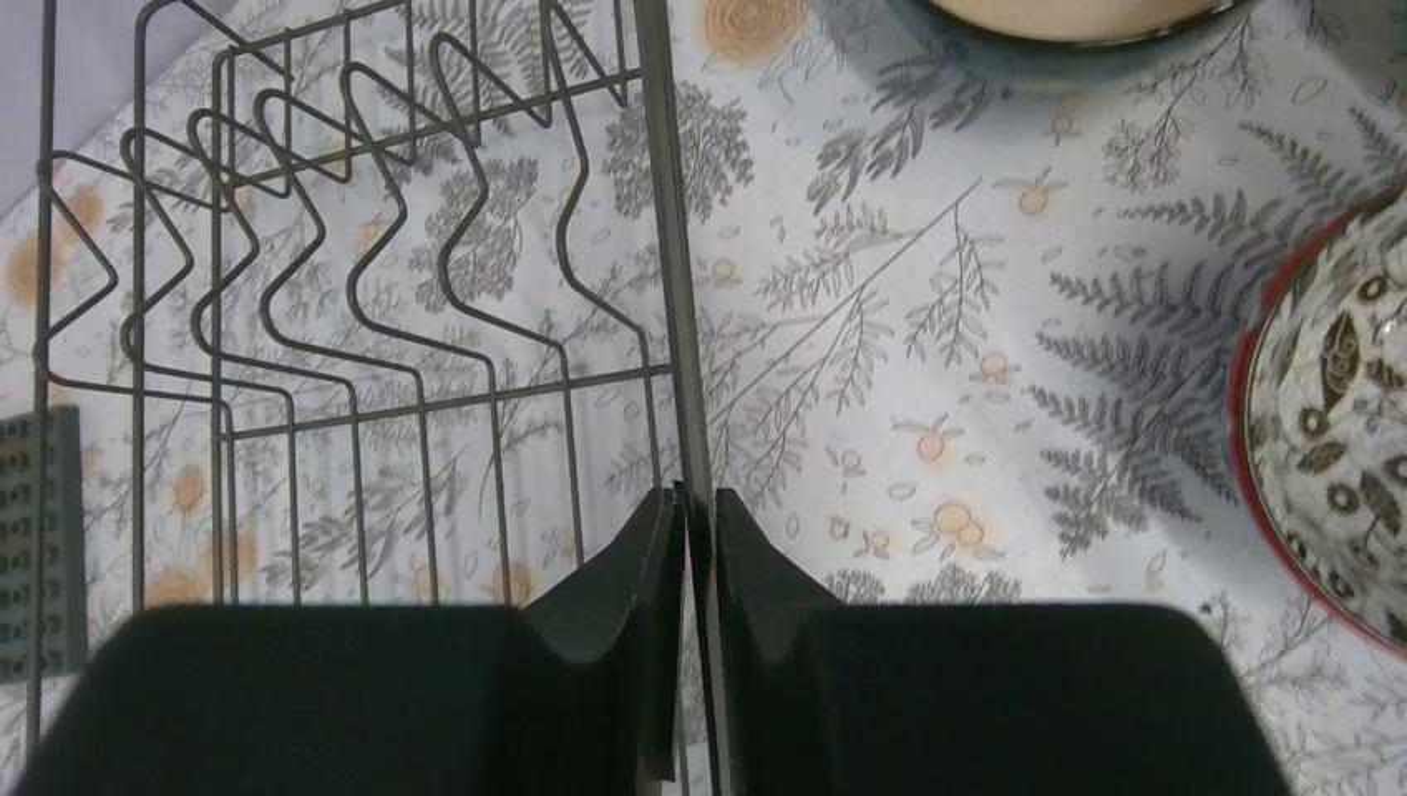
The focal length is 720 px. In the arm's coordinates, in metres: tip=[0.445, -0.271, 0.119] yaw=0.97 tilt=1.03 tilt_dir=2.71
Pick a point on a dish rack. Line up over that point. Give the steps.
Dish rack: pixel (332, 249)
Where the gripper would land: (782, 498)
Error right in the picture ≈ -0.201 m
Error up in the picture ≈ 0.109 m
Picture right, in the arm's axes = (cos(yaw), sin(yaw)) = (cos(0.97), sin(0.97)) = (0.565, 0.825)
Picture up, in the arm's axes = (-sin(yaw), cos(yaw)) = (-0.825, 0.565)
Move = error right · picture right + error up · picture up = -0.201 · (0.565, 0.825) + 0.109 · (-0.825, 0.565) = (-0.203, -0.104) m
New position = tip + move = (0.445, -0.271) + (-0.203, -0.104) = (0.242, -0.375) m
Length of the move = √((-0.203)² + (-0.104)²) = 0.228 m
Lined up before the move (within 0.02 m)? 0.228 ≥ 0.02, so no
